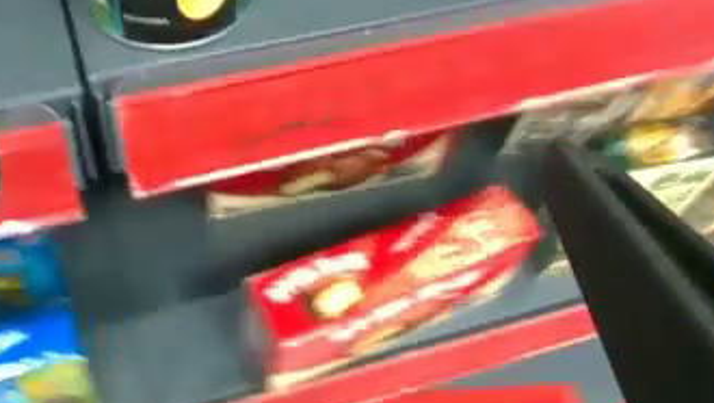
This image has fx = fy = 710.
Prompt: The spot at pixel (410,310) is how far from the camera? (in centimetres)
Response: 59 centimeters

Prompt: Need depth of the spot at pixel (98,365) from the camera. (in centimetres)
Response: 59 centimeters

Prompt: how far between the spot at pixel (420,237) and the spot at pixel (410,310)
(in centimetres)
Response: 6 centimeters

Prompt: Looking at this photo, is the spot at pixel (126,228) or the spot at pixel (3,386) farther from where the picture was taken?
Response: the spot at pixel (126,228)

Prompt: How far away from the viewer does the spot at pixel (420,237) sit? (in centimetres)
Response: 58 centimeters

